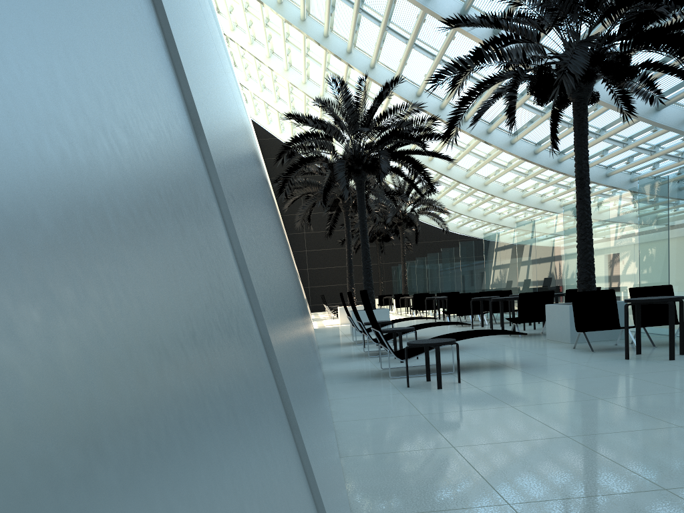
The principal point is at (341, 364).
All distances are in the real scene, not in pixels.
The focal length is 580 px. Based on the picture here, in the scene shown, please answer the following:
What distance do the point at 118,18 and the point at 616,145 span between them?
21056mm

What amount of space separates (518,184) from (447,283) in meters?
6.06

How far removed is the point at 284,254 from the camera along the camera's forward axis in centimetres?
717

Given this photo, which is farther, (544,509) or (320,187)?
(320,187)

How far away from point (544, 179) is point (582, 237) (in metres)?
16.1

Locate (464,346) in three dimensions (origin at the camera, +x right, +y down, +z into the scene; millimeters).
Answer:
(2252, -340, 10698)

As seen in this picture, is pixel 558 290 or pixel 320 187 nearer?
pixel 558 290

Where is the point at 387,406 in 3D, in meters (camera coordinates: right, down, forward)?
(0.44, 0.41, 5.69)

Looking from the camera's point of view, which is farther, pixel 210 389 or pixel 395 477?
pixel 395 477

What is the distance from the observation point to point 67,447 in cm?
29

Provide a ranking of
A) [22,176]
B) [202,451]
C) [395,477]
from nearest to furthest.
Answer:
[22,176], [202,451], [395,477]

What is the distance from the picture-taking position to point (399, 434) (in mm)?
4550

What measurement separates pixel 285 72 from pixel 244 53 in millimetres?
4322

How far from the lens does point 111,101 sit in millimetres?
612

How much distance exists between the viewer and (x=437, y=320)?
19.3 meters

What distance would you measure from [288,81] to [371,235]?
38.7 feet

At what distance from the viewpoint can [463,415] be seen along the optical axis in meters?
5.06

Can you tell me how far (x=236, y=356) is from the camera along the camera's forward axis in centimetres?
93

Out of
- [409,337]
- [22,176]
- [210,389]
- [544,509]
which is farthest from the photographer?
[409,337]

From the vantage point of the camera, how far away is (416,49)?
17.9 m

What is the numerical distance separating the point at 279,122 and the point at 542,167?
19.0m

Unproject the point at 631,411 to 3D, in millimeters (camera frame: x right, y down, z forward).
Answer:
(2345, 380, 4716)

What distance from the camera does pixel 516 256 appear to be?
55.0 feet
